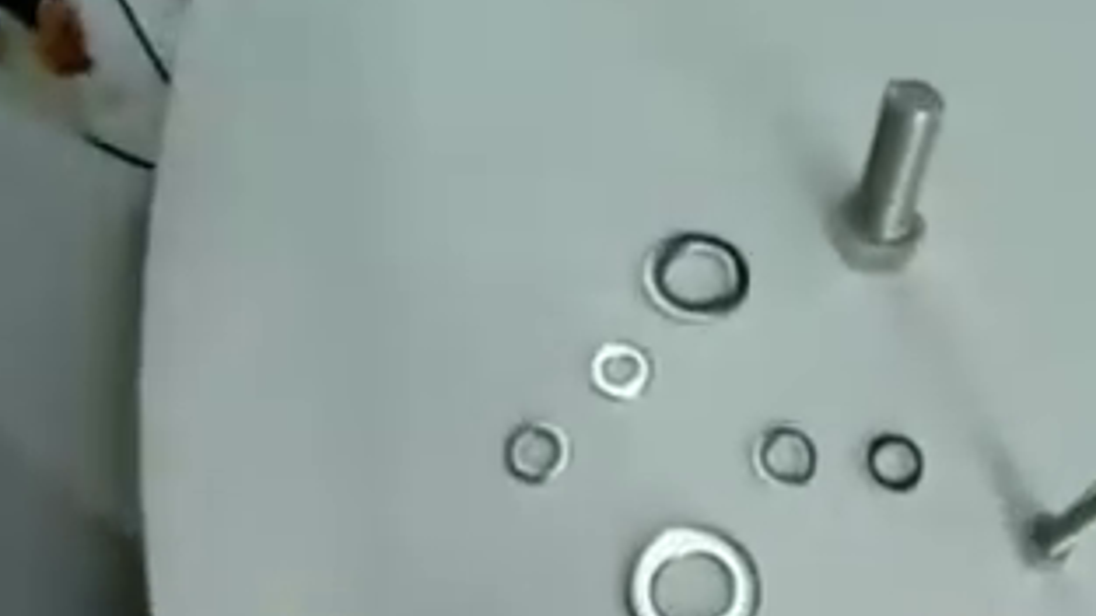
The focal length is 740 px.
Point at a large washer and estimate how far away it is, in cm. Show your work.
Location: (691, 589)
Endpoints: (628, 591), (758, 591)
Size in pixels = 758 - 628 = 130 px
Real size ≈ 3.4 cm
Distance from the camera = focal length × real size / size in pixels = 740 × 3.4 / 130 = 19.4 cm
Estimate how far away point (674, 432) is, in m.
0.21
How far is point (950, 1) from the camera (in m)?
0.32
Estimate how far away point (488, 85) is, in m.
0.31
